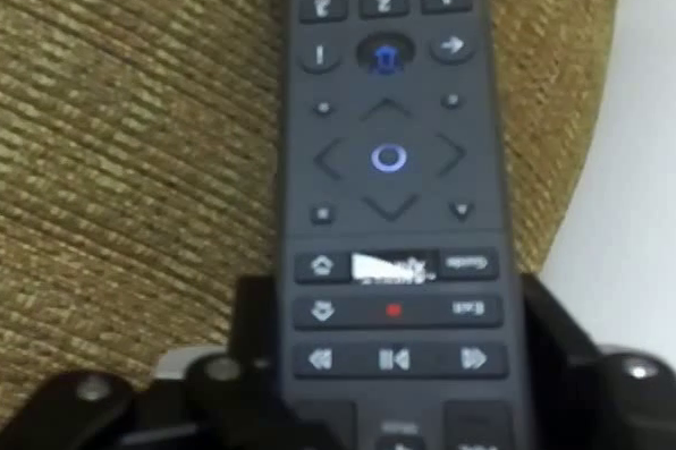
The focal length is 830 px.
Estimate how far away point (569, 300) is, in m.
0.36
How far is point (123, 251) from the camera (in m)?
0.19
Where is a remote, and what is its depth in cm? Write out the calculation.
Pixel: (400, 308)
Edges: (278, 196), (504, 176)
Size in the image = √((504 - 278)² + (196 - 176)²) = 227 px
Actual size ≈ 4.0 cm
Distance from the camera = focal length · actual size / size in the image = 830 · 4.0 / 227 = 14.6 cm
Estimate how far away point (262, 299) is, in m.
0.15
